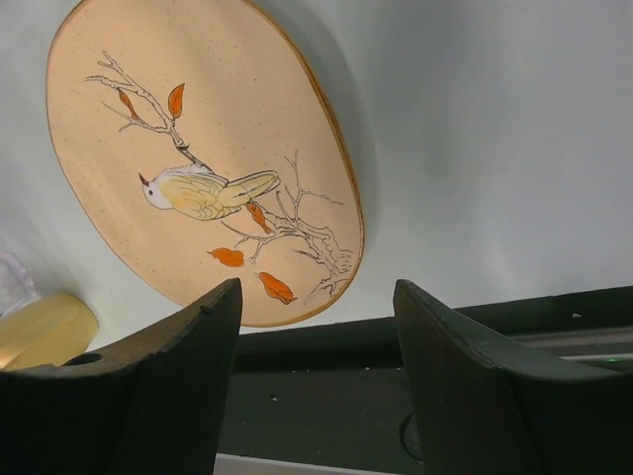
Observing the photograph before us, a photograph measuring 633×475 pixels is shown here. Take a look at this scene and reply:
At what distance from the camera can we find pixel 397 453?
0.316m

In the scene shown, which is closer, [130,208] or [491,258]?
[491,258]

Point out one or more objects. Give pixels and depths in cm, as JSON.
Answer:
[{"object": "table", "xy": [475, 198], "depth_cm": 18.7}]

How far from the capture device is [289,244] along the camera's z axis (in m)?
0.232

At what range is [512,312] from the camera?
21.5 centimetres

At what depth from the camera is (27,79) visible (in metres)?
0.254

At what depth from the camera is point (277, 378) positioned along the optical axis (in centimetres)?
32.7

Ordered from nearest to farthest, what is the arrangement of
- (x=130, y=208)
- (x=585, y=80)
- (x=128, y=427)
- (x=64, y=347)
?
(x=128, y=427) → (x=585, y=80) → (x=130, y=208) → (x=64, y=347)

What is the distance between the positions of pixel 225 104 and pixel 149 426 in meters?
0.168

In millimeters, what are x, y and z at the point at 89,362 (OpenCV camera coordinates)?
(-43, 23, 70)

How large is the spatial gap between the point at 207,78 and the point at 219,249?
10.9 centimetres

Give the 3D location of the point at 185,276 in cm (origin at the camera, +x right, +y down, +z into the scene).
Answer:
(-9.8, 2.6, 27.8)

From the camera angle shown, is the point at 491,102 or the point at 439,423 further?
the point at 491,102

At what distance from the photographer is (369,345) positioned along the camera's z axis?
0.272 metres

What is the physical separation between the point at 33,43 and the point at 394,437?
1.220 ft

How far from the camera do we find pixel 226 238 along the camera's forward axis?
252mm

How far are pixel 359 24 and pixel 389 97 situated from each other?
3.3 cm

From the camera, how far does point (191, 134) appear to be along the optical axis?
0.220 m
